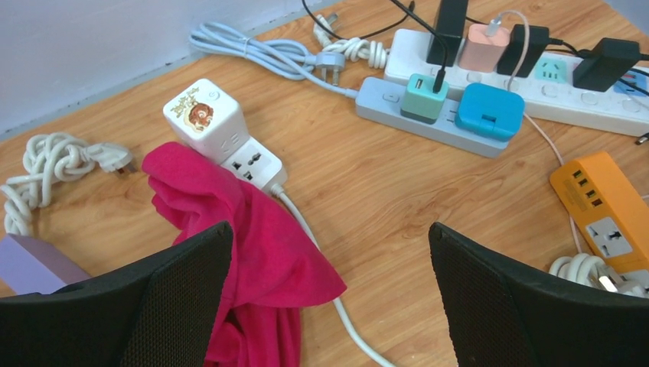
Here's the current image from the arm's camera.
### Does moving the plug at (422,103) to the image centre require increasing its x-coordinate? Format: JSON
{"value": "no"}

### Putting the plug and the orange power strip in a lunchbox without changing their sideways order in the image, on which side does the plug end up: right or left? Format: JSON
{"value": "left"}

### If you convert top-origin pixel y to y-up coordinates using y' = height - y, which has the larger y', the orange power strip or the plug? Format: JSON
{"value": "the plug"}

